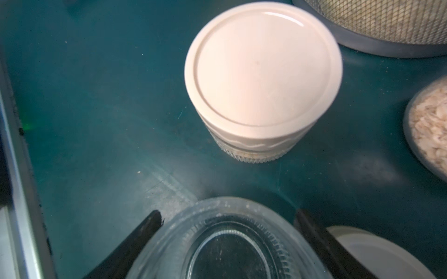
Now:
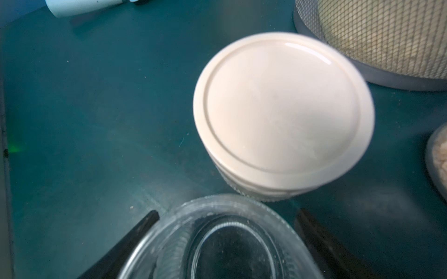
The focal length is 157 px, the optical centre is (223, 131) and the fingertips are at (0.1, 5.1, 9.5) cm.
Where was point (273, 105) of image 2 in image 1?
[257, 71]
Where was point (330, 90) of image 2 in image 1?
[306, 54]
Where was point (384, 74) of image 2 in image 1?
[373, 42]
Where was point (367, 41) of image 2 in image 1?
[357, 7]
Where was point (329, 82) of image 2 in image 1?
[306, 47]
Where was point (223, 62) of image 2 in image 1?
[211, 34]
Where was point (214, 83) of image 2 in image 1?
[203, 54]
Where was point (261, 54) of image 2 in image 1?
[245, 23]
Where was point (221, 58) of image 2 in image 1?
[209, 29]
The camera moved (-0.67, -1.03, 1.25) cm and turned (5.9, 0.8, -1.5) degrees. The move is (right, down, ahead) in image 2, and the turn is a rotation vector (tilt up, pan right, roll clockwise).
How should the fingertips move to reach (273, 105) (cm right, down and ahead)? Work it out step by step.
Same point in image 1: (257, 71)
Lens distortion: small
Corrected for the turn = (257, 71) rotated by (-5.9, -0.8, 1.5) degrees = (255, 90)
Shift in x = 255 - 273 = -18 px
Pixels from centre = 255 - 223 = 32 px
Depth = (focal length * move right - pixels from centre * move ahead) / shift = (157 * (-0.67) - 32 * 1.25) / (-18) = (-105.19 - 40) / (-18) = -145.19 / (-18) = 8.1 cm
Right of the camera = (x - centre x) * depth / focal length = (273 - 223) * 8.1 / 157 = 2.6 cm
Down from the camera = (y - centre y) * depth / focal length = (105 - 131) * 8.1 / 157 = -1.3 cm
From the fingertips = (right, down, depth) - fingertips = (2.6, -1.3, 8.1) - (0.1, 5.1, 9.5) = (2.5, -6.4, -1.4) cm
If I closed now, would that point be between the fingertips? no
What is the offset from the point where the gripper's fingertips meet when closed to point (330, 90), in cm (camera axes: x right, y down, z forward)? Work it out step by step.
Same point in image 1: (306, 54)
Lens distortion: small
Corrected for the turn = (306, 54) rotated by (-5.9, -0.8, 1.5) degrees = (301, 76)
Shift in x = 301 - 330 = -29 px
Pixels from centre = 301 - 223 = 78 px
Depth = (focal length * move right - pixels from centre * move ahead) / shift = (157 * (-0.67) - 78 * 1.25) / (-29) = (-105.19 - 97.5) / (-29) = -202.69 / (-29) = 7.0 cm
Right of the camera = (x - centre x) * depth / focal length = (330 - 223) * 7.0 / 157 = 4.8 cm
Down from the camera = (y - centre y) * depth / focal length = (90 - 131) * 7.0 / 157 = -1.8 cm
From the fingertips = (right, down, depth) - fingertips = (4.8, -1.8, 7.0) - (0.1, 5.1, 9.5) = (4.7, -6.9, -2.5) cm
If I closed now, would that point be between the fingertips? no
